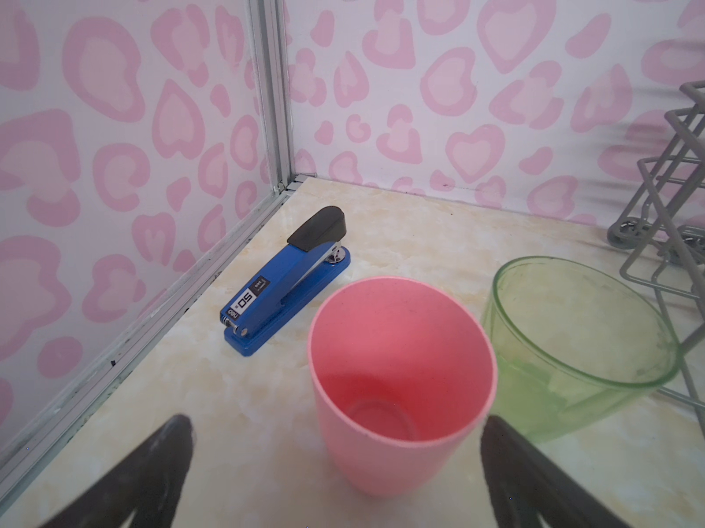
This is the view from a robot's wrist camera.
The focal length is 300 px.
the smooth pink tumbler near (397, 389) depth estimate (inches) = 8
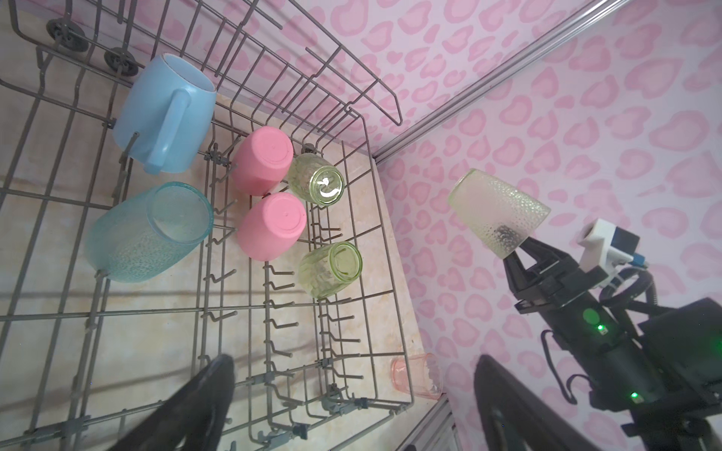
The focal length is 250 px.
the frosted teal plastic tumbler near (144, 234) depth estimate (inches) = 9
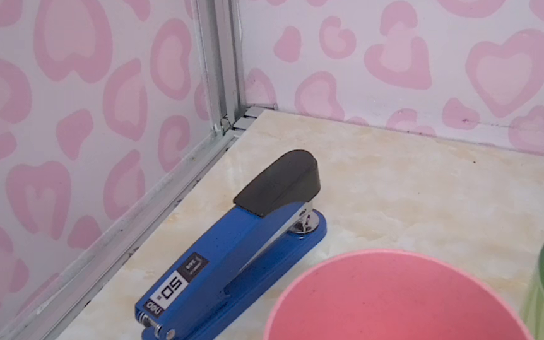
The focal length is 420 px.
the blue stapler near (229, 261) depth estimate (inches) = 9
